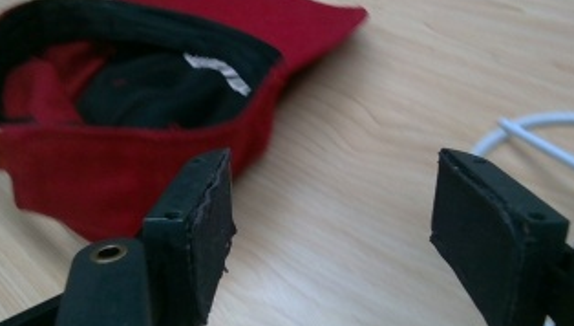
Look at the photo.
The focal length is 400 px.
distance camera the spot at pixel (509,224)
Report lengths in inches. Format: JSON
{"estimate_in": 2.8}
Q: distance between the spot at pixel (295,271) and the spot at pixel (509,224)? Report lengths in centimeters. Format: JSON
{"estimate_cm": 13.0}
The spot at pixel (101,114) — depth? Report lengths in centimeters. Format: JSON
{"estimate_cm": 23.8}
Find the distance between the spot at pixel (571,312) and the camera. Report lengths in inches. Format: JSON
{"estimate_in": 2.6}
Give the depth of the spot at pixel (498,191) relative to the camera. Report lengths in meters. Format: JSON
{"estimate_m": 0.079}
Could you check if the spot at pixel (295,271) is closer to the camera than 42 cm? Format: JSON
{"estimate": true}
